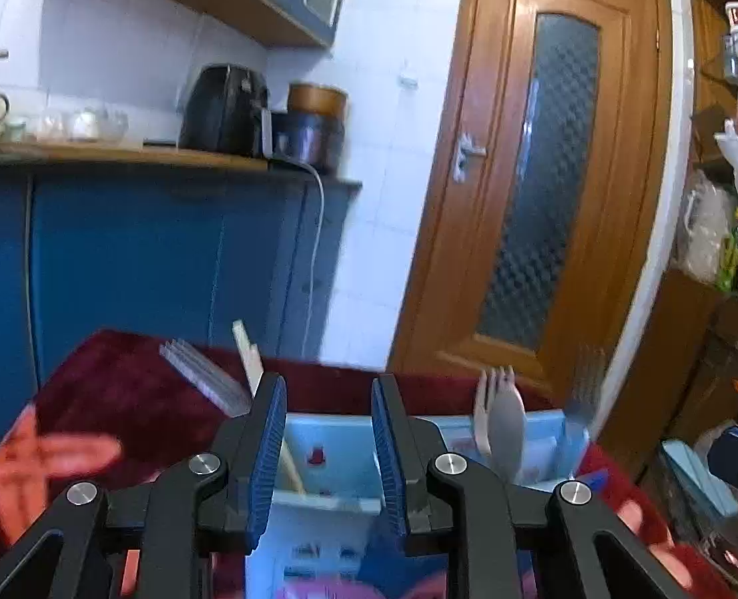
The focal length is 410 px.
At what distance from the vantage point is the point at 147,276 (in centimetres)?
69.2

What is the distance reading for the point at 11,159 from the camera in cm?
34.5

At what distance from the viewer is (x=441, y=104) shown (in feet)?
4.57

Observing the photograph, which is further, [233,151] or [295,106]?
[295,106]

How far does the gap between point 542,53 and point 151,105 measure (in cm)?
138.7

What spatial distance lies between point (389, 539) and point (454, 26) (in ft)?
5.41

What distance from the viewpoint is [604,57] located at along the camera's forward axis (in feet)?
3.79

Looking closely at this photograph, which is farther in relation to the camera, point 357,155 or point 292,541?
point 357,155

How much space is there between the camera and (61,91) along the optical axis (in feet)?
2.45

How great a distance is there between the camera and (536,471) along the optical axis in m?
0.23

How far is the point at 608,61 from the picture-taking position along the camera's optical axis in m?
1.15

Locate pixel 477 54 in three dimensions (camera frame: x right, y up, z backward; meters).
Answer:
(0.424, 0.900, -1.302)

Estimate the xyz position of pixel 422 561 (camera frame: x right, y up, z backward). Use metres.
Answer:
(0.025, -0.111, -0.148)

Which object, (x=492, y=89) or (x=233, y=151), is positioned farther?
(x=492, y=89)

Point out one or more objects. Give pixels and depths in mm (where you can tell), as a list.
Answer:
- light-blue plastic utensil caddy (333, 496)
- blurred metal fork (201, 375): 165 mm

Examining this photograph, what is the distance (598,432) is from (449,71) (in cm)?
147.6

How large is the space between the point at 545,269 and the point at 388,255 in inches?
23.85

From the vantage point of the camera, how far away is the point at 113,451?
9.93 inches
